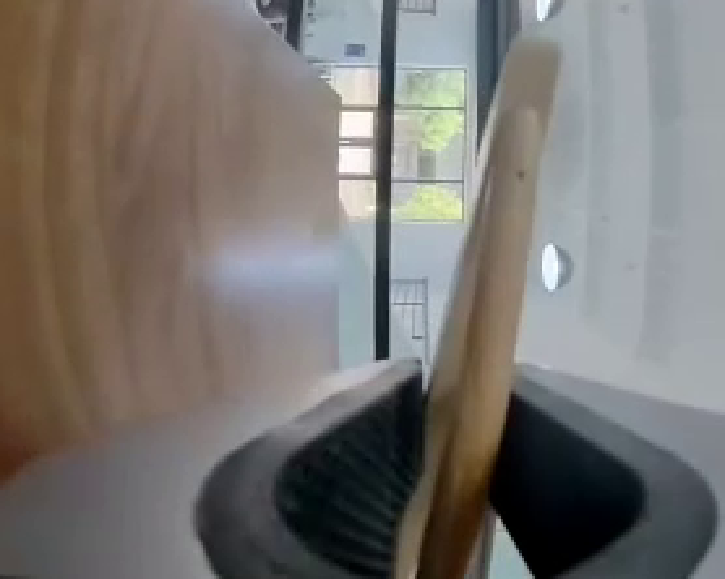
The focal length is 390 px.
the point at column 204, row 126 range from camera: 23cm
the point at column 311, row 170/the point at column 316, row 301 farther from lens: the point at column 316, row 301
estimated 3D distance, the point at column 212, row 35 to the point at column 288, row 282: 27cm
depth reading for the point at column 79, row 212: 15cm
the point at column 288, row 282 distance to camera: 43cm
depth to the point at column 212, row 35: 21cm
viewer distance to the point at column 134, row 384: 20cm
